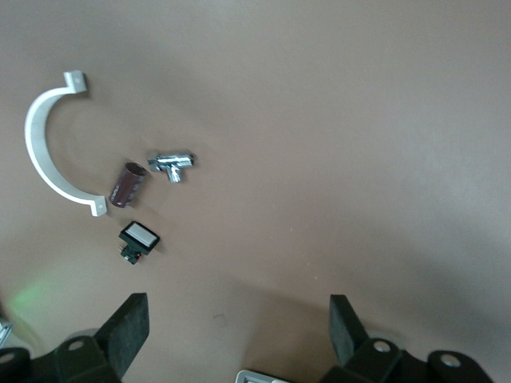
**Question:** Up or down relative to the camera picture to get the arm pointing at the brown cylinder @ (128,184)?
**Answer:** up

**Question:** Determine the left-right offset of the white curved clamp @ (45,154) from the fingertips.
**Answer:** left: 0.301 metres

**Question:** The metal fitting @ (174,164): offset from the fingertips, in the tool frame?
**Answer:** left: 0.101 metres, up: 0.080 metres, forward: 0.253 metres

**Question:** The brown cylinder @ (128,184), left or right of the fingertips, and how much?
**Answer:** left: 0.168 metres

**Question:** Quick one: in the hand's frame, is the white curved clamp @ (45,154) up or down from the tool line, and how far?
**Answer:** up: 0.096 metres

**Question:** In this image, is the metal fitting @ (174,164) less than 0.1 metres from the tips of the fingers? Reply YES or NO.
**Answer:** NO

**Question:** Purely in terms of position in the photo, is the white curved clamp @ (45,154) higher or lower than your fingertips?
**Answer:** higher

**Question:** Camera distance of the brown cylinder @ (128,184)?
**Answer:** about 0.424 metres

